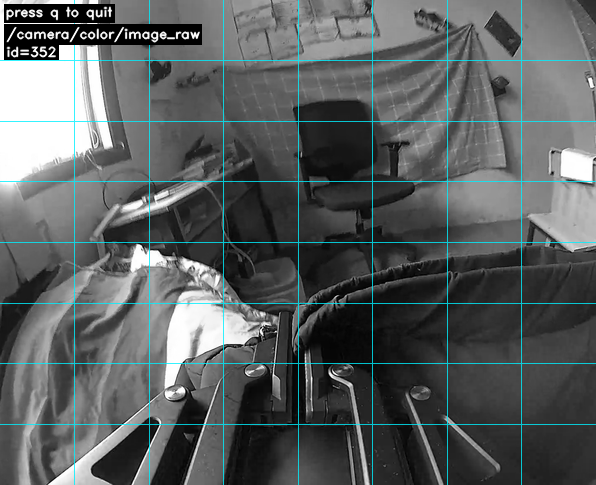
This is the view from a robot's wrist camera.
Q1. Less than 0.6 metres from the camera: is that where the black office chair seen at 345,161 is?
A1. no

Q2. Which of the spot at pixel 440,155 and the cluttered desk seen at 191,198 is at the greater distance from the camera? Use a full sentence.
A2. Comparing the cluttered desk seen at 191,198 and the spot at pixel 440,155, the more distant object is the spot at pixel 440,155.

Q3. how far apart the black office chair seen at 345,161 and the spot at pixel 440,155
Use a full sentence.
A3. The distance of the black office chair seen at 345,161 from the spot at pixel 440,155 is about 0.7 metres.

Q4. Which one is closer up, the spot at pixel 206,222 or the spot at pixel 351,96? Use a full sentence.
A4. In this photo, of the spot at pixel 206,222 and the spot at pixel 351,96, the one closer to the camera is the spot at pixel 206,222.

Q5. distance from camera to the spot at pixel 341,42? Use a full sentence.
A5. The spot at pixel 341,42 has a depth from the camera of 1.3 metres.

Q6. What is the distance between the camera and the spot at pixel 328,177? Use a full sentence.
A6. The spot at pixel 328,177 has a depth from the camera of 1.5 metres.

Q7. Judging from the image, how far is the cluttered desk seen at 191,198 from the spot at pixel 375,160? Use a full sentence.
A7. The direct distance between the cluttered desk seen at 191,198 and the spot at pixel 375,160 works out to 1.1 metres.

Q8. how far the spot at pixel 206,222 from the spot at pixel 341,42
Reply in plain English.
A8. Straight-line distance, the spot at pixel 206,222 to the spot at pixel 341,42: 1.5 metres.

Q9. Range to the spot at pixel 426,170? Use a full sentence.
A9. The z-distance from the camera to the spot at pixel 426,170 is 1.5 metres.

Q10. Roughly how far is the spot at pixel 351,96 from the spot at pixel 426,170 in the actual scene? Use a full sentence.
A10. Taking depth into account, the spot at pixel 351,96 and the spot at pixel 426,170 are 0.7 metres apart.

